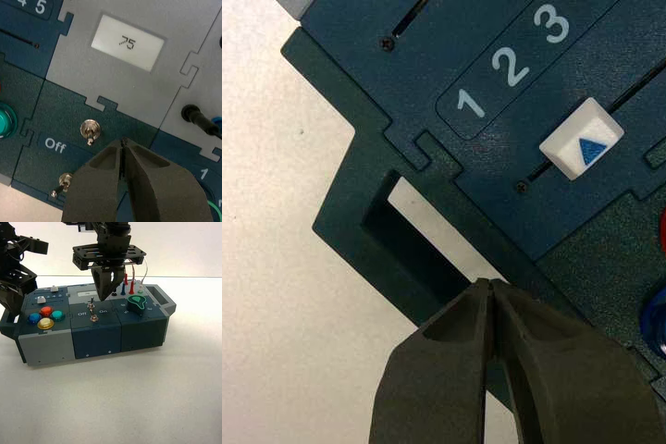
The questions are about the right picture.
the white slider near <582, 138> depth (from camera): 9.8 cm
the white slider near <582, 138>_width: 1.8 cm
